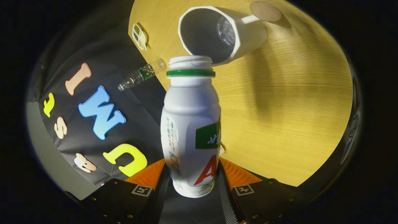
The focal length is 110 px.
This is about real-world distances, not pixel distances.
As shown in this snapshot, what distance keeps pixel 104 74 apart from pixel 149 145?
694 millimetres

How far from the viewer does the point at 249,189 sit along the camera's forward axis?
0.203 ft

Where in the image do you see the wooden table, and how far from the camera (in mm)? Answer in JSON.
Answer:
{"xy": [283, 107], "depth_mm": 218}

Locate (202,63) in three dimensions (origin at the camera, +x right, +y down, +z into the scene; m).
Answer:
(0.003, -0.044, 0.083)

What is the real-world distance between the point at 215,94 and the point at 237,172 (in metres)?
0.09

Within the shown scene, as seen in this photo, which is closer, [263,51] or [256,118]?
[263,51]

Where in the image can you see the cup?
(220,33)

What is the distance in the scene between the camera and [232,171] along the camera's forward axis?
102 mm

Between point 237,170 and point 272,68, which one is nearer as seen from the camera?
point 237,170

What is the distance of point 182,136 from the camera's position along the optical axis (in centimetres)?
8.4

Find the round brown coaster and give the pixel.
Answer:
(265, 11)

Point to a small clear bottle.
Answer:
[141,76]

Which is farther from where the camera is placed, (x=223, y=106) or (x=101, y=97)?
(x=101, y=97)

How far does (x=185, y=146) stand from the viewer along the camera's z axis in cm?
8.7

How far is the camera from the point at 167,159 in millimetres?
104

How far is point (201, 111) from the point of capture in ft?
0.27

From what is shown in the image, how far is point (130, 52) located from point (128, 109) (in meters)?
0.49

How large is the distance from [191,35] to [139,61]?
2.345 ft

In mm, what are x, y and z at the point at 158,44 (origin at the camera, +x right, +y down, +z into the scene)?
(-150, -298, 348)

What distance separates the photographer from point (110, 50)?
0.55 metres

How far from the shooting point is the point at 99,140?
1.895 ft
